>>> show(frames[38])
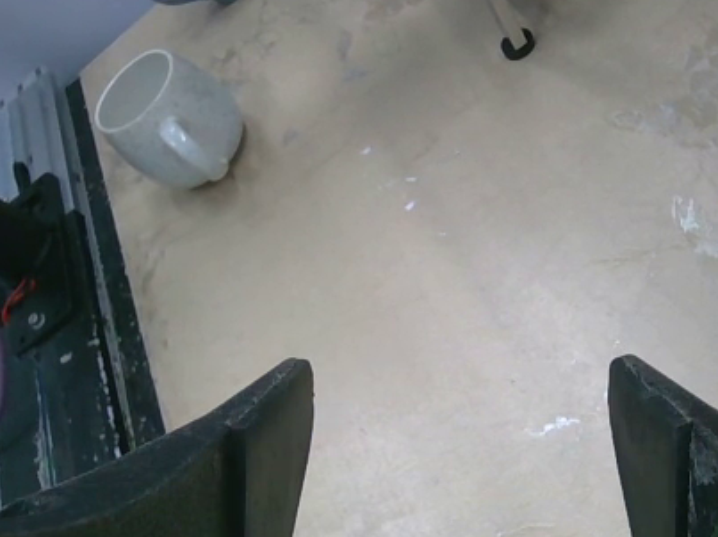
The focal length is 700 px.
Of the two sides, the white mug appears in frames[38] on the left.
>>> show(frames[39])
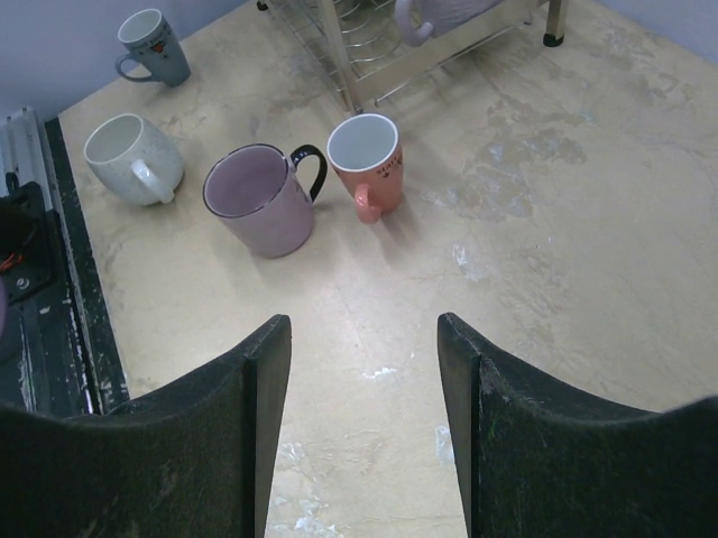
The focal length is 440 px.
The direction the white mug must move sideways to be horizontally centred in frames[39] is right.
